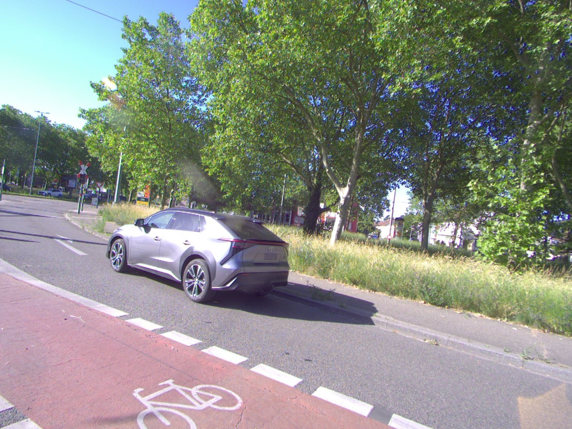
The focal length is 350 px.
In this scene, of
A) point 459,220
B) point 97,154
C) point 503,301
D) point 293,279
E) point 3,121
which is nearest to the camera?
point 293,279

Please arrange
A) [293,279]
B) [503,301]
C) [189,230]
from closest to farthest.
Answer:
[293,279] → [189,230] → [503,301]

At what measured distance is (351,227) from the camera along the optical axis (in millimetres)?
74768

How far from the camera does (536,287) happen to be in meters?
7.60

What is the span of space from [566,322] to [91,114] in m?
24.5

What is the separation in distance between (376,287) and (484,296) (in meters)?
2.41

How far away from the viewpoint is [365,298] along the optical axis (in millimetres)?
7992

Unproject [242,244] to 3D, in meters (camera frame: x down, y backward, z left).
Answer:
(0.48, -5.74, 0.71)

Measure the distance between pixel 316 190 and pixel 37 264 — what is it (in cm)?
2529

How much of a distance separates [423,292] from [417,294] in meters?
0.19

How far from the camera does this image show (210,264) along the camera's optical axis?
5.97 m

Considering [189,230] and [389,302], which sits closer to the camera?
[189,230]

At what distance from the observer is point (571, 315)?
663 cm

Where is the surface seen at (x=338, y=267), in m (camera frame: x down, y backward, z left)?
(1.47, -10.24, -1.51)

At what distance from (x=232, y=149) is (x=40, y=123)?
8102 centimetres

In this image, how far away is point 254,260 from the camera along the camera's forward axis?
5722 mm

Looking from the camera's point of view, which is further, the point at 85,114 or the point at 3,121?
the point at 3,121

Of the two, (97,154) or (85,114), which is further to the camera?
(97,154)

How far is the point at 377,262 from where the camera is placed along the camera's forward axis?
932 centimetres

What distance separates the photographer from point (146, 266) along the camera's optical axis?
284 inches

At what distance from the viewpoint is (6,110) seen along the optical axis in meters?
67.0

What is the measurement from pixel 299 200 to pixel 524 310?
4945cm

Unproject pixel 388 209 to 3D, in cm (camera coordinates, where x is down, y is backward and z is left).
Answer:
(-79, -5652, -1629)
